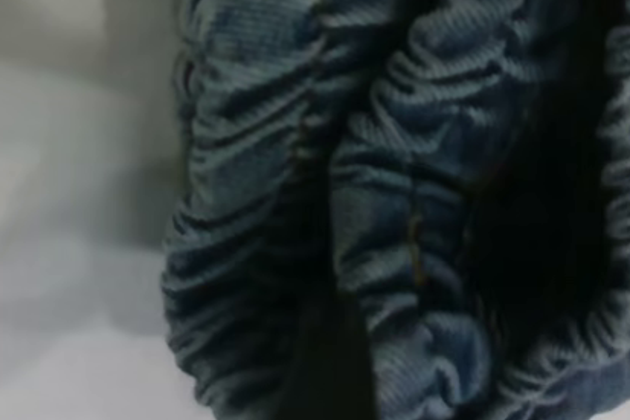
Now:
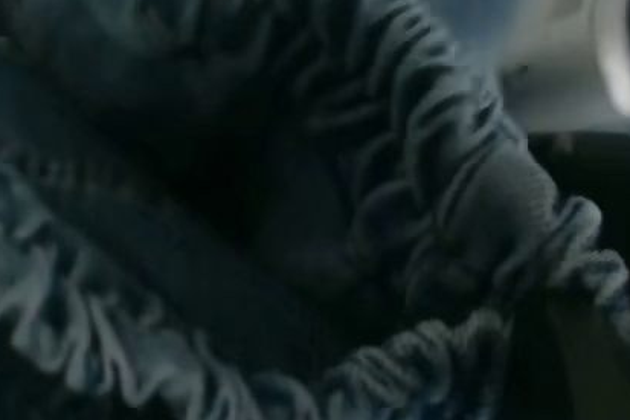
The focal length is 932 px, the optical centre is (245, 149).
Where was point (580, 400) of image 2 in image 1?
on the gripper
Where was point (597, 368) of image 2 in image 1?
on the gripper
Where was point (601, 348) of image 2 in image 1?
on the gripper
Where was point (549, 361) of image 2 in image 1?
on the gripper
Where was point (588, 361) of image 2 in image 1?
on the gripper
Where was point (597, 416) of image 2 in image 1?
on the gripper
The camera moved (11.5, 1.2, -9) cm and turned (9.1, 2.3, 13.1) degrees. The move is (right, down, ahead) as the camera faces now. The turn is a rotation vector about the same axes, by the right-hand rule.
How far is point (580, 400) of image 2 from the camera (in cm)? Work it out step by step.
Match in image 1: it moves with the camera, so can't triangulate
Depth ≈ 9.7 cm
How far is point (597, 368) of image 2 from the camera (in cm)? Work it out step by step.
Match in image 1: it moves with the camera, so can't triangulate
Depth ≈ 10.4 cm
